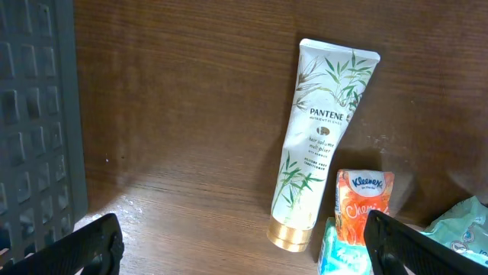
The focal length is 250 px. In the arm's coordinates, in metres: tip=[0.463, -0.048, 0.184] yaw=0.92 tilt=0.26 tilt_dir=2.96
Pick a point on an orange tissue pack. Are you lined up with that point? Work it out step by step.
Orange tissue pack: pixel (364, 186)
Where the gripper would land: (264, 131)
Error right in the picture ≈ 0.104 m
Error up in the picture ≈ -0.046 m
Picture right, in the arm's axes = (cos(yaw), sin(yaw)) = (cos(0.92), sin(0.92)) = (0.606, 0.796)
Picture up, in the arm's axes = (-sin(yaw), cos(yaw)) = (-0.796, 0.606)
Move = error right · picture right + error up · picture up = 0.104 · (0.606, 0.796) + (-0.046) · (-0.796, 0.606) = (0.100, 0.055) m
New position = tip + move = (0.463, -0.048) + (0.100, 0.055) = (0.563, 0.007) m
Distance to move = √(0.100² + 0.055²) = 0.114 m
Lined up (within 0.02 m)? 0.114 ≥ 0.02, so no
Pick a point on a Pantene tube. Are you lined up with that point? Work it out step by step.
Pantene tube: pixel (336, 67)
Where the gripper would land: (264, 131)
Error right in the picture ≈ 0.068 m
Error up in the picture ≈ 0.069 m
Picture right, in the arm's axes = (cos(yaw), sin(yaw)) = (cos(0.92), sin(0.92)) = (0.606, 0.796)
Picture up, in the arm's axes = (-sin(yaw), cos(yaw)) = (-0.796, 0.606)
Move = error right · picture right + error up · picture up = 0.068 · (0.606, 0.796) + 0.069 · (-0.796, 0.606) = (-0.014, 0.096) m
New position = tip + move = (0.463, -0.048) + (-0.014, 0.096) = (0.449, 0.048) m
Distance to move = √((-0.014)² + 0.096²) = 0.097 m
Lined up (within 0.02 m)? 0.097 ≥ 0.02, so no
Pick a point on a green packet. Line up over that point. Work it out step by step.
Green packet: pixel (458, 230)
Where the gripper would land: (264, 131)
Error right in the picture ≈ 0.197 m
Error up in the picture ≈ -0.086 m
Picture right, in the arm's axes = (cos(yaw), sin(yaw)) = (cos(0.92), sin(0.92)) = (0.606, 0.796)
Picture up, in the arm's axes = (-sin(yaw), cos(yaw)) = (-0.796, 0.606)
Move = error right · picture right + error up · picture up = 0.197 · (0.606, 0.796) + (-0.086) · (-0.796, 0.606) = (0.188, 0.105) m
New position = tip + move = (0.463, -0.048) + (0.188, 0.105) = (0.651, 0.057) m
Distance to move = √(0.188² + 0.105²) = 0.215 m
Lined up already (within 0.02 m)? 0.215 ≥ 0.02, so no
